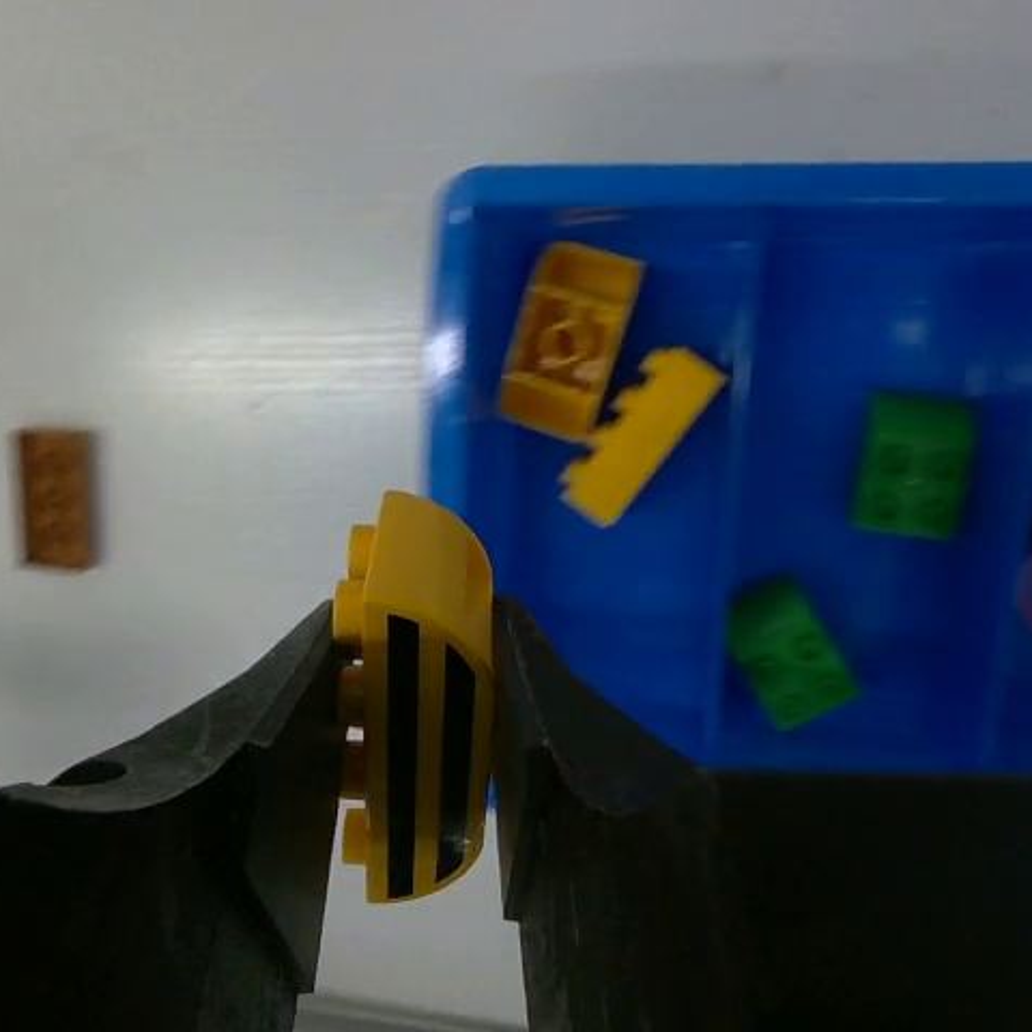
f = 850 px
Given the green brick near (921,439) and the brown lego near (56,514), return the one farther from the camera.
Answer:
It would be the brown lego.
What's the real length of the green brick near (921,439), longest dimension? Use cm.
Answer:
4.7 cm or so.
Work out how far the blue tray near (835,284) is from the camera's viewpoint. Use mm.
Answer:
About 294 mm from the camera.
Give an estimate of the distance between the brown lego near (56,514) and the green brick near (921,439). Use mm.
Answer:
It comes to 348 mm.
